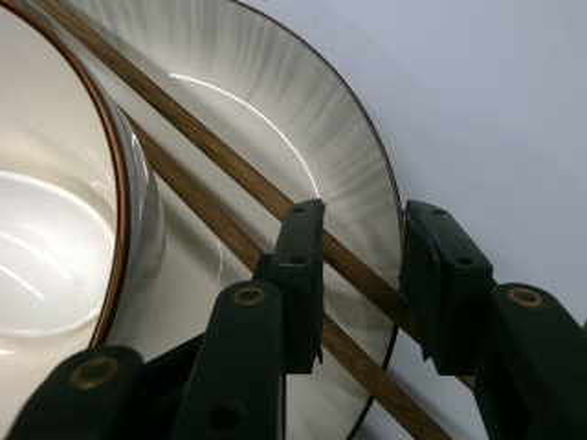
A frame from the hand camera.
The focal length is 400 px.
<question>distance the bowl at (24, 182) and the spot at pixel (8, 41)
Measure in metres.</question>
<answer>0.040 metres</answer>
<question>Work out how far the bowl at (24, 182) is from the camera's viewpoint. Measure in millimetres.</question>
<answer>118 millimetres</answer>
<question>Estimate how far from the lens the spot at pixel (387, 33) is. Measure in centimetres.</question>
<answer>16.8 centimetres</answer>
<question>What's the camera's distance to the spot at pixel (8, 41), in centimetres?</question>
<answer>9.4 centimetres</answer>
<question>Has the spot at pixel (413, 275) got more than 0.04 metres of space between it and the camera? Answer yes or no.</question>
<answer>yes</answer>
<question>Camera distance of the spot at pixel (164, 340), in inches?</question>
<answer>5.1 inches</answer>
